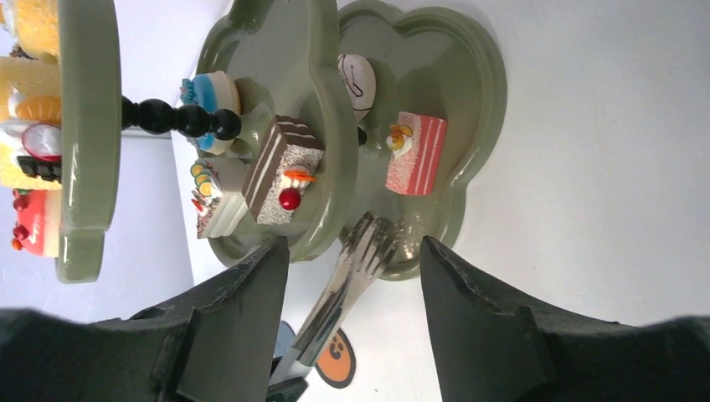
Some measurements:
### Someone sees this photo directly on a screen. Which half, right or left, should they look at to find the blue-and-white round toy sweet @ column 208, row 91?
left

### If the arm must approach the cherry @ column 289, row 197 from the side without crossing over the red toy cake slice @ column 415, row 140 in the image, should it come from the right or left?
left

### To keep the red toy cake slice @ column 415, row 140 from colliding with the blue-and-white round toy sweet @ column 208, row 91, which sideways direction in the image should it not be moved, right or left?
left

